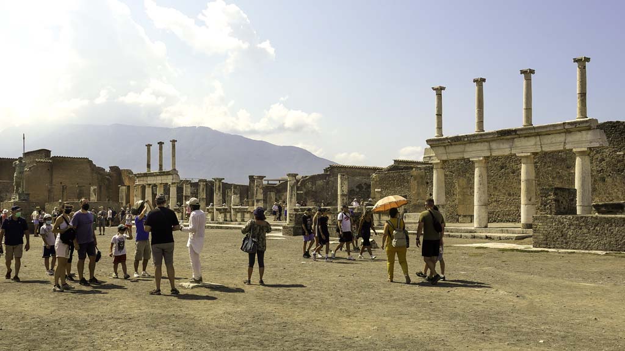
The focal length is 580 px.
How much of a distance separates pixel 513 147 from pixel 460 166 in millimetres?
11070

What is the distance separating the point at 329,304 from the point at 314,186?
4546 cm

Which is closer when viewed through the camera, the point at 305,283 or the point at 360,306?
the point at 360,306

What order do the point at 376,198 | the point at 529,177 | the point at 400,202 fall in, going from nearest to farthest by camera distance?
the point at 400,202, the point at 529,177, the point at 376,198

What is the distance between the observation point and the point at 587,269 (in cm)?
1305

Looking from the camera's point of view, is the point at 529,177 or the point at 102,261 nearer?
the point at 102,261

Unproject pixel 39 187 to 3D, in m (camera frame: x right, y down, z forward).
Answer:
(-26.30, 1.15, 55.84)

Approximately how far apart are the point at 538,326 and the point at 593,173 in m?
21.4

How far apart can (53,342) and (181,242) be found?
18.2 metres

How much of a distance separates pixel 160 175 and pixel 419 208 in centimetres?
2210

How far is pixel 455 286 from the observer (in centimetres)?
1064

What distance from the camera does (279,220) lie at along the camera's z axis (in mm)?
40344

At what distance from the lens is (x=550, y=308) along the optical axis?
850cm

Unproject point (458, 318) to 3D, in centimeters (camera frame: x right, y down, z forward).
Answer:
(196, 192, 777)

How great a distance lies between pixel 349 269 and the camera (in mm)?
13430

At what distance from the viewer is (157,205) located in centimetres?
984

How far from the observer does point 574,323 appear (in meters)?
7.43

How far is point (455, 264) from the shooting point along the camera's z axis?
1449 cm

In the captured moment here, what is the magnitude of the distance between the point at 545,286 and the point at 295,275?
5.00 m

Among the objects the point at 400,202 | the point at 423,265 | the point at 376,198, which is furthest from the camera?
the point at 376,198

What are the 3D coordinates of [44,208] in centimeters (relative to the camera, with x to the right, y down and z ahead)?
(-2424, 295, 5228)

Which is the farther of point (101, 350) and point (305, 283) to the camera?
point (305, 283)

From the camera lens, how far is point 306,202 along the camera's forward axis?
5409 cm
